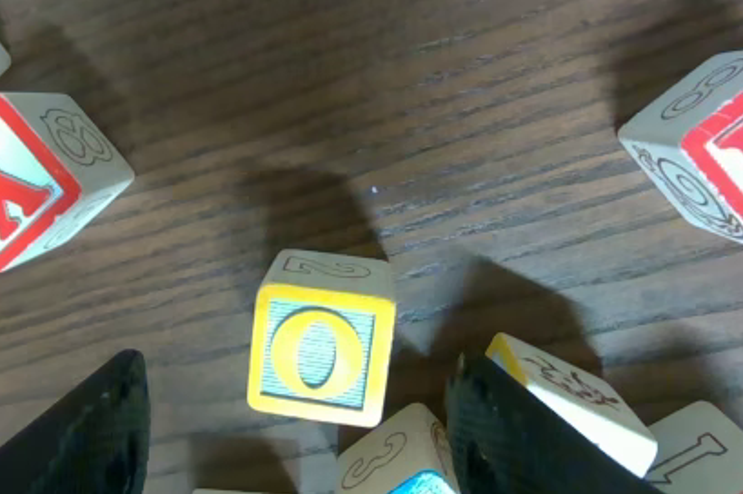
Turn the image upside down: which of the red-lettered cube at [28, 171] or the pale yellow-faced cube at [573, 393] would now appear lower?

The red-lettered cube.

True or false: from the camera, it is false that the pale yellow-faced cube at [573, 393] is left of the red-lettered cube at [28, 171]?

True.

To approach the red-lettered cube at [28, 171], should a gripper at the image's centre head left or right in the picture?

Left.

